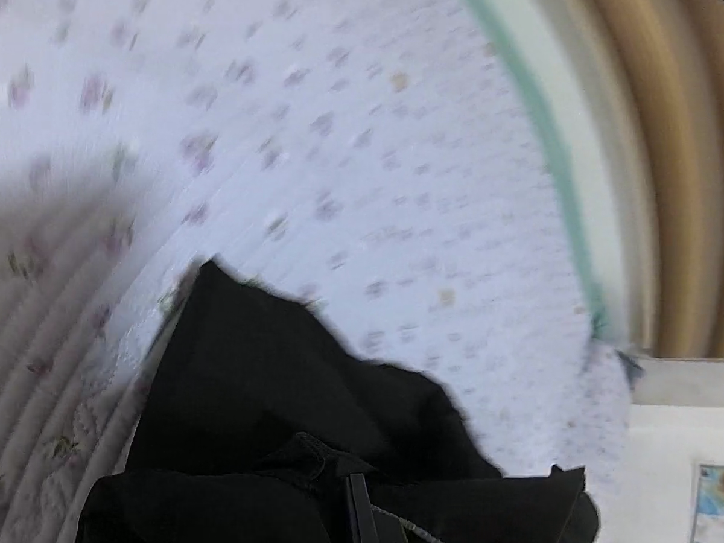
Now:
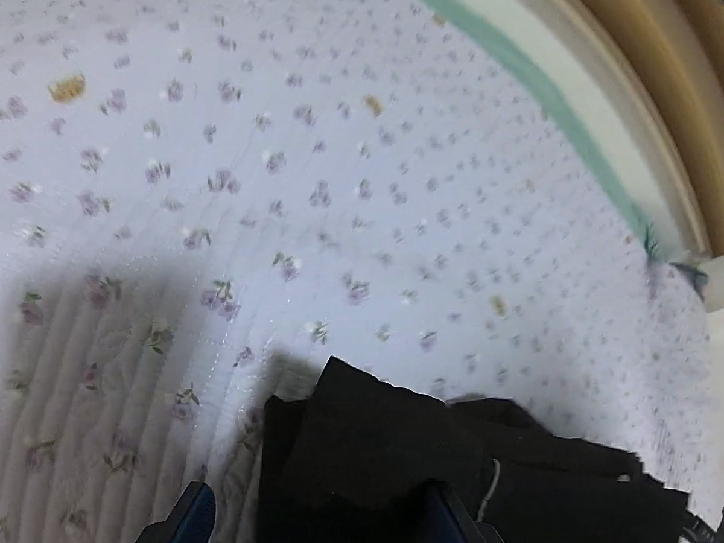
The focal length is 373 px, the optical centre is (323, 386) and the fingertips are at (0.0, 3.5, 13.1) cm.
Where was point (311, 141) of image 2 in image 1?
[332, 79]
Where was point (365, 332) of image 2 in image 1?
[319, 255]
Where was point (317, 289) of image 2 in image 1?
[287, 197]
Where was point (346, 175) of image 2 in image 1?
[351, 122]
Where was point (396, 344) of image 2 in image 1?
[344, 279]
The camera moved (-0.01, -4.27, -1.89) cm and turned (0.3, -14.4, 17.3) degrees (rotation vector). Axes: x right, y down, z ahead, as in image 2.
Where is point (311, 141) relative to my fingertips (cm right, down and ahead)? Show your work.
Same point in image 1: (332, 79)
Lens distortion: too large to triangulate
Depth ≈ 20.7 cm
Right of the camera ≈ -0.8 cm
Down from the camera ≈ -16.1 cm
Offset = (right, down, depth) - fingertips = (-0.8, -16.1, 20.7) - (0.0, 3.5, 13.1) = (-0.8, -19.6, 7.6) cm
Between the fingers? no
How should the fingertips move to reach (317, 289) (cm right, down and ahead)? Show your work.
Same point in image 1: (287, 197)
Lens distortion: too large to triangulate
Depth ≈ 19.6 cm
Right of the camera = (x - centre x) × depth / focal length = (317 - 323) × 19.6 / 373 = -0.3 cm
Down from the camera = (y - centre y) × depth / focal length = (289 - 386) × 19.6 / 373 = -5.1 cm
Offset = (right, down, depth) - fingertips = (-0.3, -5.1, 19.6) - (0.0, 3.5, 13.1) = (-0.3, -8.6, 6.5) cm
Between the fingers? no
